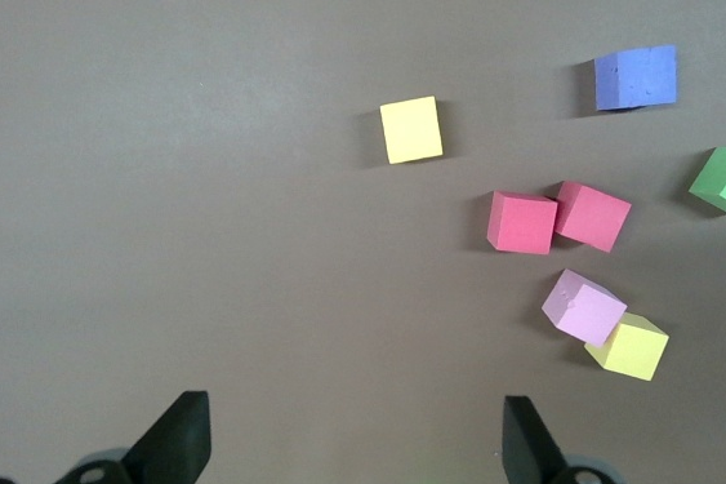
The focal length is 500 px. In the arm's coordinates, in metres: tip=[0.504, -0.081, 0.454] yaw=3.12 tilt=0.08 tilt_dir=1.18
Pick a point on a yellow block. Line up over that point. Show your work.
Yellow block: at (412, 120)
Going straight down, the gripper lands at: (390, 223)
Gap right in the image ≈ 0.027 m
Gap up in the image ≈ 0.120 m
Image right, in the arm's axes = (cos(yaw), sin(yaw)) = (cos(3.12), sin(3.12)) = (-1.000, 0.022)
Image up, in the arm's axes = (-sin(yaw), cos(yaw)) = (-0.022, -1.000)
Move = gap right × image right + gap up × image up = 0.027 × (-1.000, 0.022) + 0.120 × (-0.022, -1.000) = (-0.030, -0.119) m
New position = tip + move = (0.504, -0.081) + (-0.030, -0.119) = (0.474, -0.200) m
Distance to move = √((-0.030)² + (-0.119)²) = 0.123 m
Already lined up (within 0.02 m)? 0.123 ≥ 0.02, so no
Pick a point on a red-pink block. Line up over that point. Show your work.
Red-pink block: at (522, 220)
Going straight down, the gripper lands at: (390, 223)
Gap right in the image ≈ 0.148 m
Gap up in the image ≈ 0.009 m
Image right, in the arm's axes = (cos(yaw), sin(yaw)) = (cos(3.12), sin(3.12)) = (-1.000, 0.022)
Image up, in the arm's axes = (-sin(yaw), cos(yaw)) = (-0.022, -1.000)
Move = gap right × image right + gap up × image up = 0.148 × (-1.000, 0.022) + 0.009 × (-0.022, -1.000) = (-0.148, -0.006) m
New position = tip + move = (0.504, -0.081) + (-0.148, -0.006) = (0.356, -0.087) m
Distance to move = √((-0.148)² + (-0.006)²) = 0.148 m
Already lined up (within 0.02 m)? 0.148 ≥ 0.02, so no
